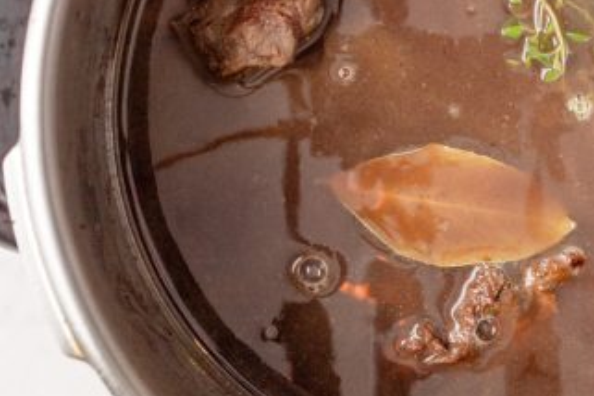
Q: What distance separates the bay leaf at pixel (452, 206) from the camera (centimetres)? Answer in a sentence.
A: The bay leaf at pixel (452, 206) appears at a camera distance of 57.2 centimetres.
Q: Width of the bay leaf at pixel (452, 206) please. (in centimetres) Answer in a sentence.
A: The span of the bay leaf at pixel (452, 206) from edge to edge is 3.4 centimetres.
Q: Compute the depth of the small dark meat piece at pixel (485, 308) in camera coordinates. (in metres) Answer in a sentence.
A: The small dark meat piece at pixel (485, 308) lies at roughly 0.570 metres from the camera.
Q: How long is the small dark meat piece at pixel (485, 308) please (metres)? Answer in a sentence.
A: The real-world length of the small dark meat piece at pixel (485, 308) comes to approximately 0.058 metres.
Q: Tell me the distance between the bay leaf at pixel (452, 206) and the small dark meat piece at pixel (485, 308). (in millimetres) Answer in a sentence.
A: The bay leaf at pixel (452, 206) and the small dark meat piece at pixel (485, 308) are 30 millimetres apart.
